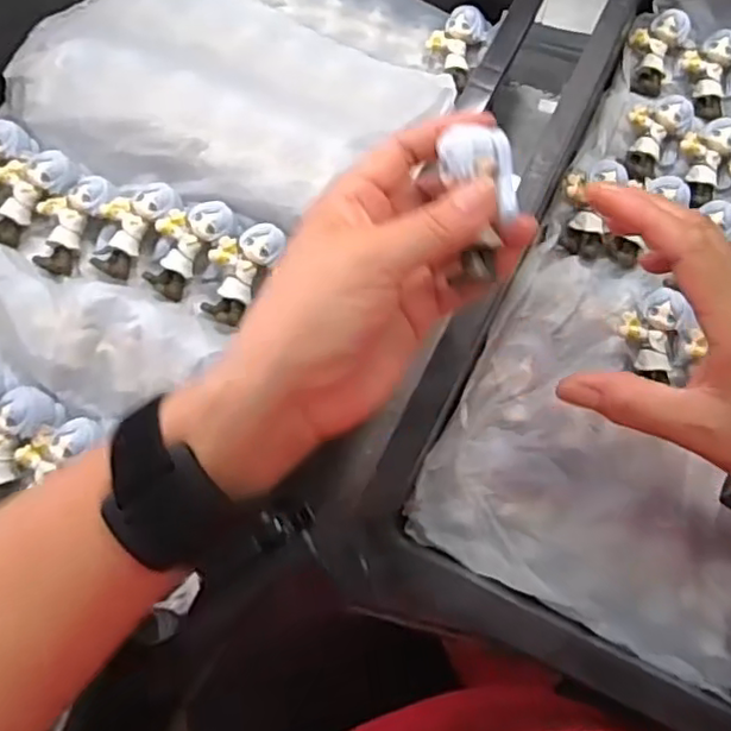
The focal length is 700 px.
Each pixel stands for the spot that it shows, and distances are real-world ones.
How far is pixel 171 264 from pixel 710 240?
29.6cm

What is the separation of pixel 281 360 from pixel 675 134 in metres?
0.33

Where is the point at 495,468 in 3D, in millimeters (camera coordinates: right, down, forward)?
(75, 55, 399)

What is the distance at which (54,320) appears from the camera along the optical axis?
16.37 inches

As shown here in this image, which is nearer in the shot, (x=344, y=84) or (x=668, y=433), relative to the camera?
(x=668, y=433)

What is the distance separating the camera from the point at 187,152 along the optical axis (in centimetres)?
42.6

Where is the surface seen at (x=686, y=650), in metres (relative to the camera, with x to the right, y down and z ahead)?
(0.169, 0.145, 0.371)

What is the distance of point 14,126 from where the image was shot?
1.445ft

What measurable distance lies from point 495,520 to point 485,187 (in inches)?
8.20

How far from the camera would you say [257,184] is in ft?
1.38

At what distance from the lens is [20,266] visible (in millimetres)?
424

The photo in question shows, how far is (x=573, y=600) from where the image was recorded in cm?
37.4

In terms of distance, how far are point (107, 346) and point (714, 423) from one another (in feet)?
1.04

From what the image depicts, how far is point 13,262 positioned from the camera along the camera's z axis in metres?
0.43

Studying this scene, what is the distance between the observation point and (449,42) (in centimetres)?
44.6

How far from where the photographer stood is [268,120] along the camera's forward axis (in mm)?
427

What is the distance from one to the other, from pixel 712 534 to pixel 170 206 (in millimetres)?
361

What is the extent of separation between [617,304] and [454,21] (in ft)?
0.72

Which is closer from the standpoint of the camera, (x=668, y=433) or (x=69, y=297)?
(x=668, y=433)

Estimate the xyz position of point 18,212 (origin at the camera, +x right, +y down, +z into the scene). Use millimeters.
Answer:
(-203, -96, 438)
